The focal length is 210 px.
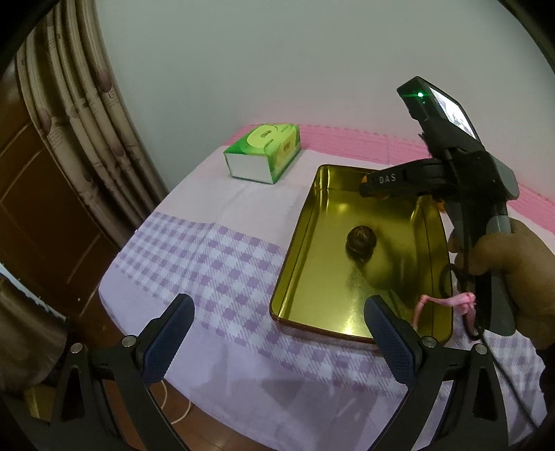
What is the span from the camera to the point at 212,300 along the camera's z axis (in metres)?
0.239

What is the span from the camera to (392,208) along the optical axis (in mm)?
295

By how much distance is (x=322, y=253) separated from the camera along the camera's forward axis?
0.872 feet

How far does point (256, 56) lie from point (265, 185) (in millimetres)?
378

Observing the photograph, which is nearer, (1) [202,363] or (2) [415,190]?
(2) [415,190]

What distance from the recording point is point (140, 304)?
252 mm

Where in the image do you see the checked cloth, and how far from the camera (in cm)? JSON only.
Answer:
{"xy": [194, 250], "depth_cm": 29.8}

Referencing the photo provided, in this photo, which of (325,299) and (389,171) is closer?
(389,171)

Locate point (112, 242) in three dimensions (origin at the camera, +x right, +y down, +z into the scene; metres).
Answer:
(-0.883, 0.040, 0.893)

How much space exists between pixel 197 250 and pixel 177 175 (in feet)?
2.755

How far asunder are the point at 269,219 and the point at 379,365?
240 millimetres

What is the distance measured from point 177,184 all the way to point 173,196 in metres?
0.724

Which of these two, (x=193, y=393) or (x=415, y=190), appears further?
(x=193, y=393)

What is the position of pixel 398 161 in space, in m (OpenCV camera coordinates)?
(0.250, -0.153, 0.376)

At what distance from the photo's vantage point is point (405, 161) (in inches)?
14.77

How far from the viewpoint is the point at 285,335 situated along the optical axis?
0.207 m

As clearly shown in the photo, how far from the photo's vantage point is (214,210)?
349mm

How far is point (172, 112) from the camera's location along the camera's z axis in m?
0.649
